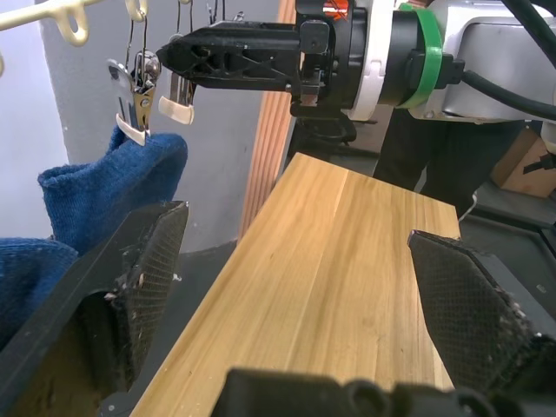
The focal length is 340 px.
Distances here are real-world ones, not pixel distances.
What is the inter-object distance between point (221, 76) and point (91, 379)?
13.5cm

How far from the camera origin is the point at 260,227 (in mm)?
430

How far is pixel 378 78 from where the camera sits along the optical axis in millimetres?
162

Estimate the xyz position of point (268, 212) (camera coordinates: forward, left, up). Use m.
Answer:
(0.458, 0.012, -0.006)

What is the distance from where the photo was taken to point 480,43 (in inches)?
6.14

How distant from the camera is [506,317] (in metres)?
0.07

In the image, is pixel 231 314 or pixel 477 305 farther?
pixel 231 314

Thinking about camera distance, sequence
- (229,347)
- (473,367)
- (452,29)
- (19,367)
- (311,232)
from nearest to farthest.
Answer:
(19,367), (473,367), (452,29), (229,347), (311,232)

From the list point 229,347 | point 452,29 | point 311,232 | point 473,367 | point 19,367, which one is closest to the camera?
point 19,367

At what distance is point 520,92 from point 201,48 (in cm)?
14.8

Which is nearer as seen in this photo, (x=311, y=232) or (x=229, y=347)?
(x=229, y=347)

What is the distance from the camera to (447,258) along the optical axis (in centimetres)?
8.6

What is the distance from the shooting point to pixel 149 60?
157 mm

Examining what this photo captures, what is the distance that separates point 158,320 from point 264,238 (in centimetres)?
33.5

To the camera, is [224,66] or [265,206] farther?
[265,206]

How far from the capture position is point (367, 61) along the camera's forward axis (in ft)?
0.52

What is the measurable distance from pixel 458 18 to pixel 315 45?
6.7cm

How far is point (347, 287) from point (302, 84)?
272 millimetres

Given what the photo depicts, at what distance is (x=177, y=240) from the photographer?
95 mm

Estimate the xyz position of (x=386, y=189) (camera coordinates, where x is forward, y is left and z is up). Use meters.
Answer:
(0.575, -0.182, 0.030)

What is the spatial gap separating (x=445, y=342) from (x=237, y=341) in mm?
245

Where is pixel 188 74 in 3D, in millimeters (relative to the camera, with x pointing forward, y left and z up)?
(161, 42, 63)

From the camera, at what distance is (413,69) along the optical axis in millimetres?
161
